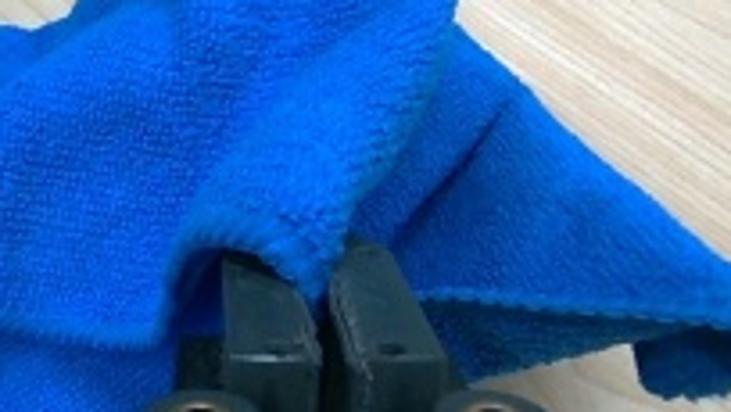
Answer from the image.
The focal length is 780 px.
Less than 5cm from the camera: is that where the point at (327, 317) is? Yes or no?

No.

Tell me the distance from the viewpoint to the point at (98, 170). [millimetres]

~134mm.

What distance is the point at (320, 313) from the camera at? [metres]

~0.094m.

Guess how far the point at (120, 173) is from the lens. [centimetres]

~13.5cm.

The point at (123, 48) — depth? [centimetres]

~14.0cm.

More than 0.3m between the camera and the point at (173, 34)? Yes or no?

No.

